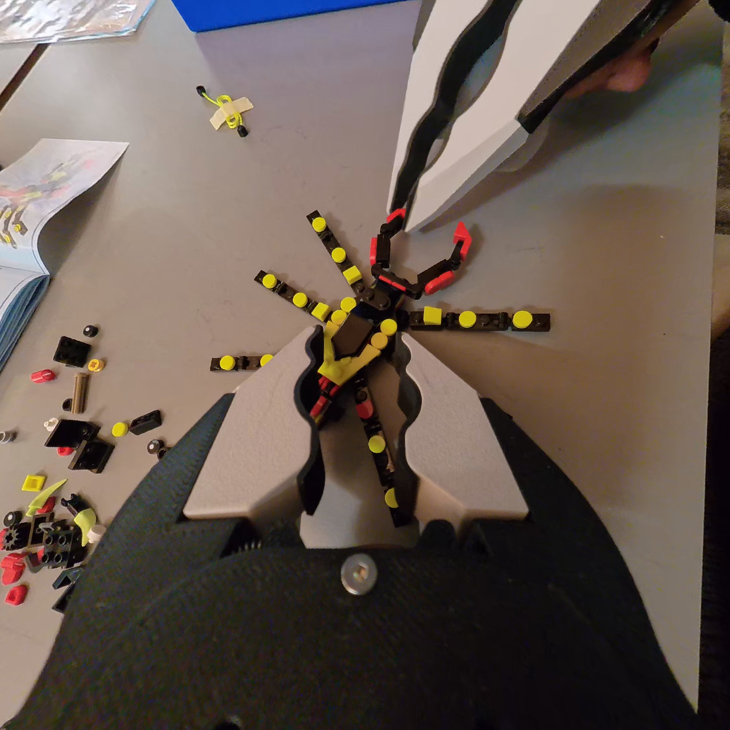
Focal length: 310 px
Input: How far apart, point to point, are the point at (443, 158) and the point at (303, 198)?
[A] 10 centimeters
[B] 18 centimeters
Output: A
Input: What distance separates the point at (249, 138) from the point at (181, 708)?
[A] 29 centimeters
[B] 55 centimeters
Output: A
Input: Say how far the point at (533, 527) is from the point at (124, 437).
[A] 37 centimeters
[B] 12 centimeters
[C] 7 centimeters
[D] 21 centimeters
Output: D
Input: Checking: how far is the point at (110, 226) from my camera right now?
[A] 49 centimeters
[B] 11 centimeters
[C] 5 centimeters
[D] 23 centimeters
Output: D
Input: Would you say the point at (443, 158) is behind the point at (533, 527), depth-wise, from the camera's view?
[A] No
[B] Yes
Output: B
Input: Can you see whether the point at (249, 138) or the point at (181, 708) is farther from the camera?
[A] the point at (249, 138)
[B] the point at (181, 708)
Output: A
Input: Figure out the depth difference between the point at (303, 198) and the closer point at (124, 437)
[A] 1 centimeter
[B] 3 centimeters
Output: B
